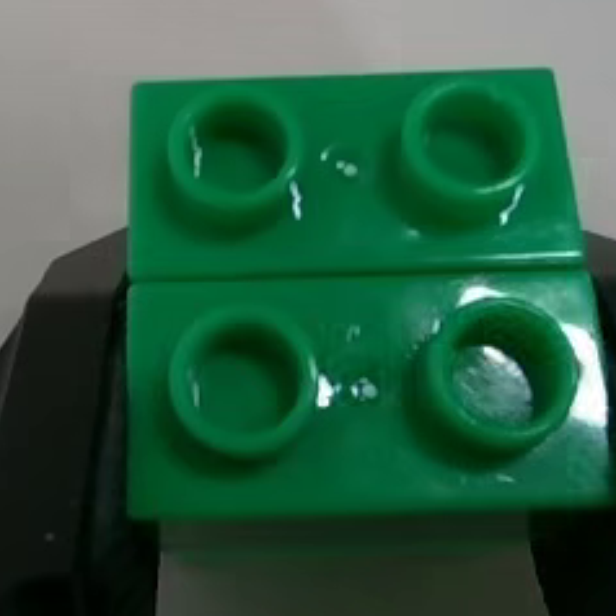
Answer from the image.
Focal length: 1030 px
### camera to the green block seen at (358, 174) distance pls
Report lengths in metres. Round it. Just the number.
0.08

